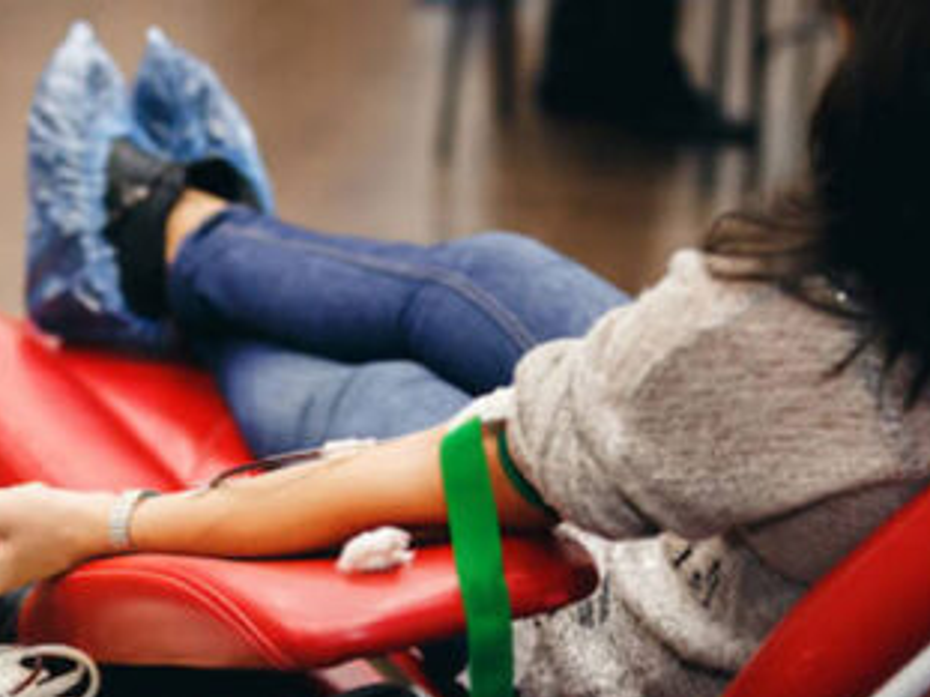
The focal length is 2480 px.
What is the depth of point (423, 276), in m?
2.17
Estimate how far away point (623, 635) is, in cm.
169.5
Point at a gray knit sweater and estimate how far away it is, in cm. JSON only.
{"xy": [707, 498], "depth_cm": 147.0}
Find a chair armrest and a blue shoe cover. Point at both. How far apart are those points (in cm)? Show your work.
Chair armrest: pixel (279, 602), depth ≈ 153.2 cm
Blue shoe cover: pixel (76, 198), depth ≈ 229.9 cm
Gap across the image ≈ 40.0 cm
Depth gap = 229.9 - 153.2 = 76.7 cm
Straight-line distance = √(gap across the image² + depth gap²) = √(40.0² + 76.7²) = 86.5 cm
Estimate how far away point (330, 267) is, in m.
2.23
